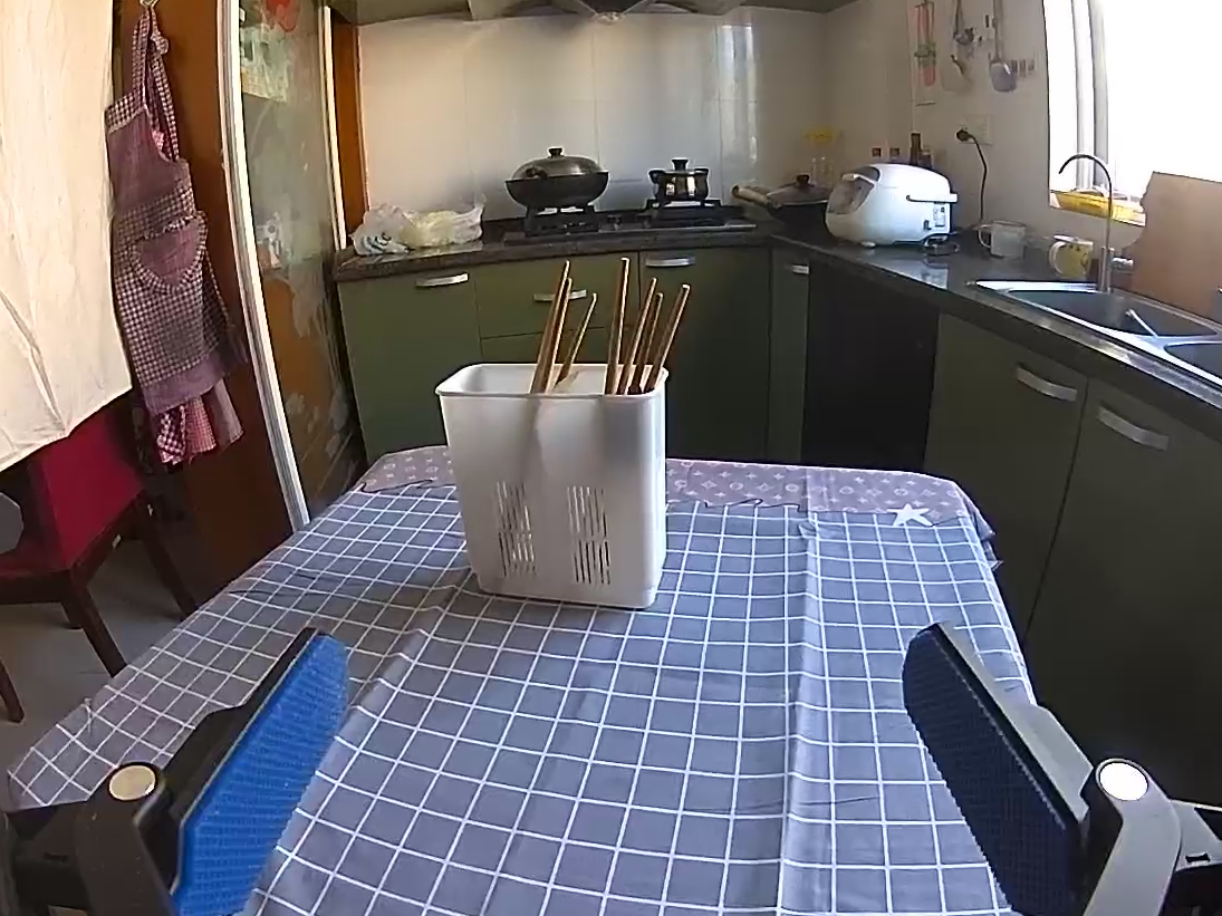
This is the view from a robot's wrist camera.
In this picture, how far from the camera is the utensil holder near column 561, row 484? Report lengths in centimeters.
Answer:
About 44.0 centimeters.
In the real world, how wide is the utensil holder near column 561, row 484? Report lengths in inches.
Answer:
About 5.6 inches.
